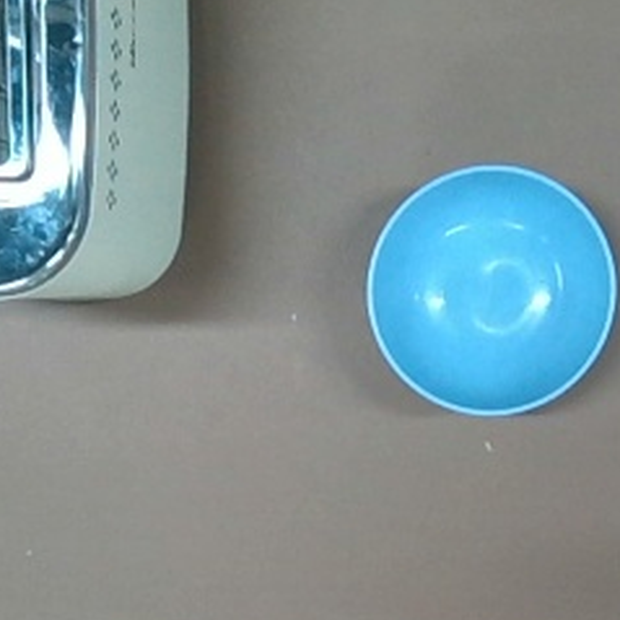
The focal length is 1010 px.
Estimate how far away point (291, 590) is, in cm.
63.3
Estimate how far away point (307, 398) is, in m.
0.62
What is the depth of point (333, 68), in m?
0.59
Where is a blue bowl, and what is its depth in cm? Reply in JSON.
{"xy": [494, 284], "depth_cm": 58.1}
